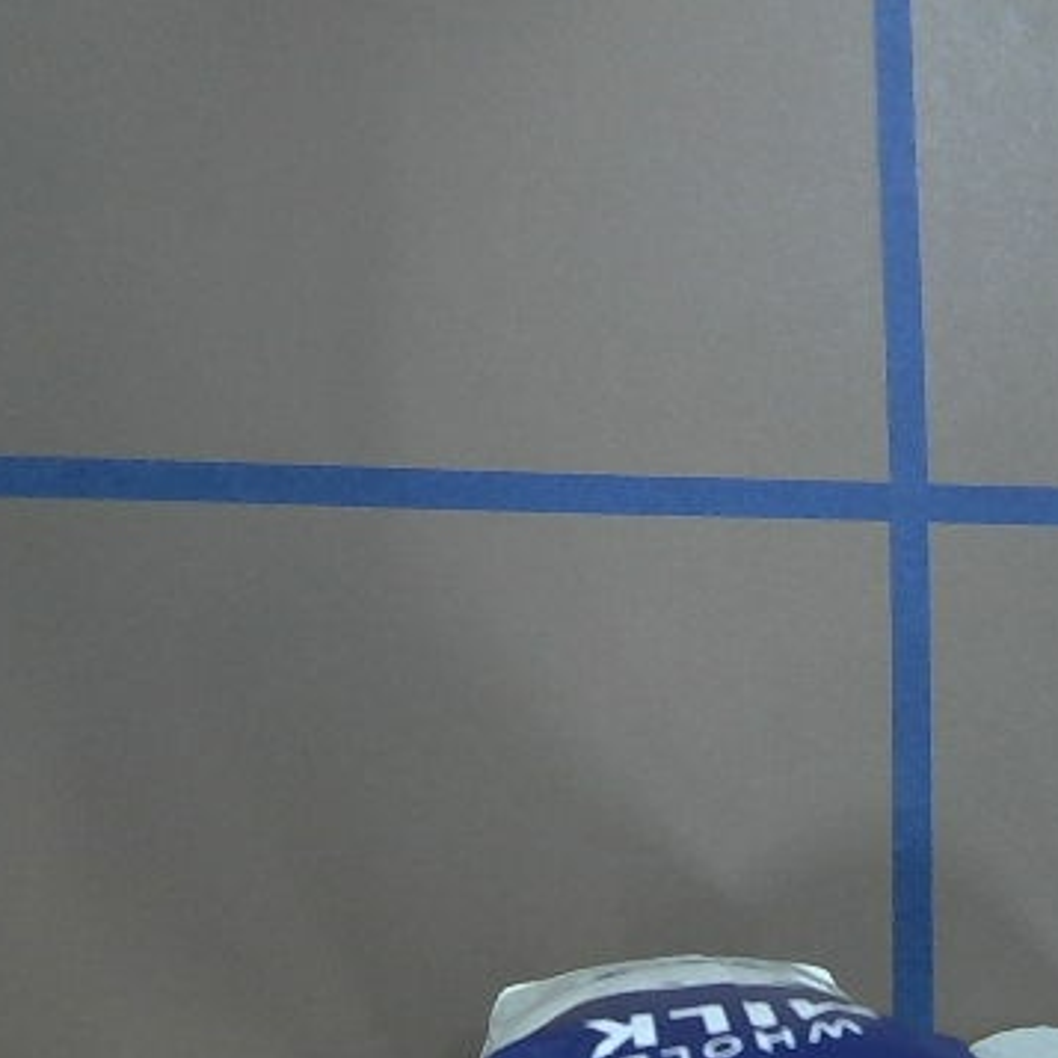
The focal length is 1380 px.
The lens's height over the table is 33.6 cm.
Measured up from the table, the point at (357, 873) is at 0.0 cm.
